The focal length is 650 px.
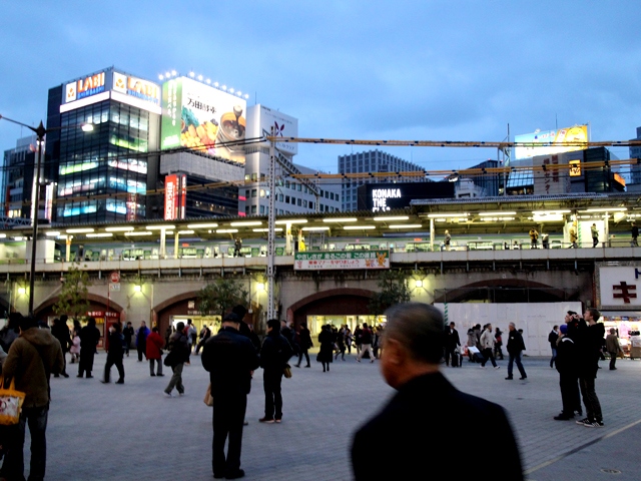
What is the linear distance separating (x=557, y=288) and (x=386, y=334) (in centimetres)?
3422

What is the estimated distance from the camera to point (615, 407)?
40.2ft

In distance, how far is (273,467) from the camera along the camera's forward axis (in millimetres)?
7277

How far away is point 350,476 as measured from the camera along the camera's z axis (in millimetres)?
6859

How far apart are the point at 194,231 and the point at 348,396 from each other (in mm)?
32430

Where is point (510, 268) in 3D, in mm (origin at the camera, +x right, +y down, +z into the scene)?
(10469, 1519, 36125)

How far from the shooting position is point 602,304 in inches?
1233

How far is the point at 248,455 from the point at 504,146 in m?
59.5

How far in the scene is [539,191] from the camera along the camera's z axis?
74500mm

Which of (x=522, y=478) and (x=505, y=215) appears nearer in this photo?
(x=522, y=478)

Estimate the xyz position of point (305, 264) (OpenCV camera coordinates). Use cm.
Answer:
(-85, 137, 3812)

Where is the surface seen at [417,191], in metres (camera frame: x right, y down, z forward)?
(9.15, -4.60, 62.03)

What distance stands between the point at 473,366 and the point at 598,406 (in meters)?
14.6

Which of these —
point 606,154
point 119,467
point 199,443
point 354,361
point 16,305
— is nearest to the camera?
point 119,467

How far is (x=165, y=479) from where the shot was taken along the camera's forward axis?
6.70m

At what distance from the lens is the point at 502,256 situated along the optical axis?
3566 cm

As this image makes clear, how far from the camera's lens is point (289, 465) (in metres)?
7.37

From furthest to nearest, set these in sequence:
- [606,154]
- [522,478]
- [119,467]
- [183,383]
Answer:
[606,154]
[183,383]
[119,467]
[522,478]

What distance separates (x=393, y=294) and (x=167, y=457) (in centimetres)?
2780

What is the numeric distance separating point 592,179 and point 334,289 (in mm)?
48466

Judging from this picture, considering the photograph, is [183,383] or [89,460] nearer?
[89,460]

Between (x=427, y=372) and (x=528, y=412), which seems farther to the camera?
(x=528, y=412)

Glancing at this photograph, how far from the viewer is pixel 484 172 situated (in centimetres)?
6494
